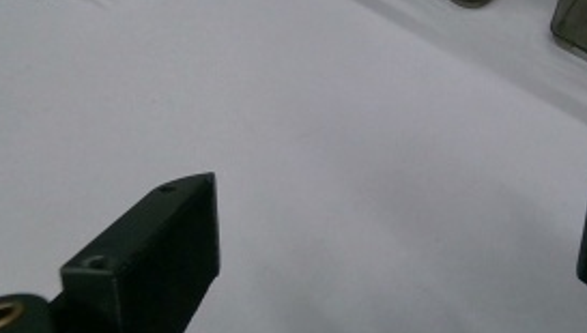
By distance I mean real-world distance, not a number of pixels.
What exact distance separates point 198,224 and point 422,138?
0.104m

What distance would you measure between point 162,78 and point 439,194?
13.4cm

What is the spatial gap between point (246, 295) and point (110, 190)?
0.071 meters

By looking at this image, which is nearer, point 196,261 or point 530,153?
point 196,261

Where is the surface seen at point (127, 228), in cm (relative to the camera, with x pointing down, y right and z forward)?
(1.0, -2.6, 7.7)

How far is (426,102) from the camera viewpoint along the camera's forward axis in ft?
0.589

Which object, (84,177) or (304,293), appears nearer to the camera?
(304,293)

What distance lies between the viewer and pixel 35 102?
0.222 meters

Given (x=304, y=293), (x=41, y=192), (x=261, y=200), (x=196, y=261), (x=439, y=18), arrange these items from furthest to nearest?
1. (x=439, y=18)
2. (x=41, y=192)
3. (x=261, y=200)
4. (x=304, y=293)
5. (x=196, y=261)

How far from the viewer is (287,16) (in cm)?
23.1

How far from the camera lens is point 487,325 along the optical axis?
124 millimetres

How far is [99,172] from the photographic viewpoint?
7.40 inches

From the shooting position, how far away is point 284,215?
16.0 cm

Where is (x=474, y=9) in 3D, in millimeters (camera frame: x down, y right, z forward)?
(-74, 85, 210)

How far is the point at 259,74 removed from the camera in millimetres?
207

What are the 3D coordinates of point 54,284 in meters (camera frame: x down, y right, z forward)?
(0.038, -0.075, 0.159)

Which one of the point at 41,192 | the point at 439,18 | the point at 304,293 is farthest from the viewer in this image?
the point at 439,18

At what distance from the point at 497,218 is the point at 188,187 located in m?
0.101

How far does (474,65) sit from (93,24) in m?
0.192

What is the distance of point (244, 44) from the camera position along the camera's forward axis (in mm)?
223

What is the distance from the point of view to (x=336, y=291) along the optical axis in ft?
0.459

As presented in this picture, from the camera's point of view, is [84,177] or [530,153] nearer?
[530,153]

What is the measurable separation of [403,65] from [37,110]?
16.0cm
